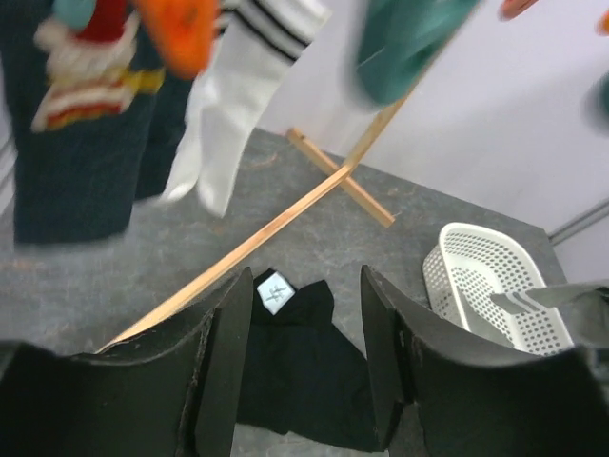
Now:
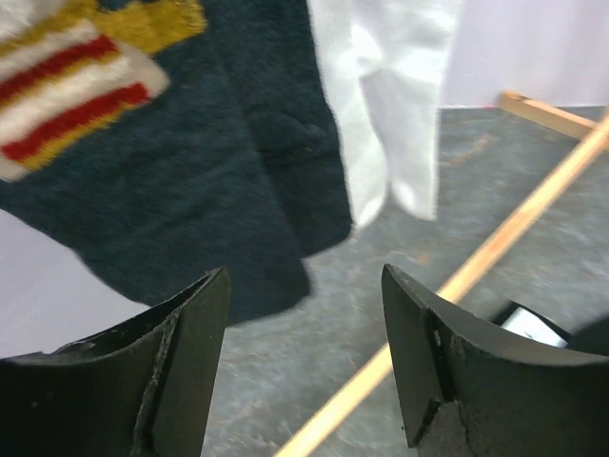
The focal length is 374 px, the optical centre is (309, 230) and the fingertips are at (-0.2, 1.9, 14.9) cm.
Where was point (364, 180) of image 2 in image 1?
[183, 168]
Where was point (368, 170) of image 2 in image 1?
[188, 163]
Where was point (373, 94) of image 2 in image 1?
[206, 119]
